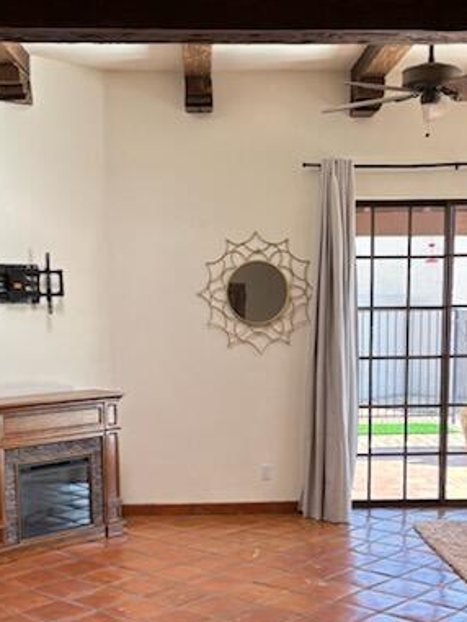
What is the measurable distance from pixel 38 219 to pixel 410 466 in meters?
3.33

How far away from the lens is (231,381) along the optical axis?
6433 millimetres

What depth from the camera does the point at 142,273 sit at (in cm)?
646

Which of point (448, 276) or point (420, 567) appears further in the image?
point (448, 276)

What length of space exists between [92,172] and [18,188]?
62 cm

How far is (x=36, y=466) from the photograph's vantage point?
5.41 metres

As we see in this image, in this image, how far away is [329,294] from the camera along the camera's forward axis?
624 centimetres

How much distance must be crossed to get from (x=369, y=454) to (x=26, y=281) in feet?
9.34

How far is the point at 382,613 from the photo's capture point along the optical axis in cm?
411

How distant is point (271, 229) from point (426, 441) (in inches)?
79.7

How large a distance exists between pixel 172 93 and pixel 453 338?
276 cm

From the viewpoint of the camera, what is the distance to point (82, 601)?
4.38m

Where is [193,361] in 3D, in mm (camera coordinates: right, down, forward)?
(-297, 389, 6440)

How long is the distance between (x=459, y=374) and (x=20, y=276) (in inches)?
131

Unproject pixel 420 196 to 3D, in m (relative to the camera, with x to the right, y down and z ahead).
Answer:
(1.41, -0.84, 6.55)

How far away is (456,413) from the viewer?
6565 mm

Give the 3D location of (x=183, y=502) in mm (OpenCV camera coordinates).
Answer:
(-380, 1452, 6391)

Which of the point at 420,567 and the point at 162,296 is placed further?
the point at 162,296

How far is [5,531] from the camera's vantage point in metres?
5.17

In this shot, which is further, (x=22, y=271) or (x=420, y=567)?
(x=22, y=271)

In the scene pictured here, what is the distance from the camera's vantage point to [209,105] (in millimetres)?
6334
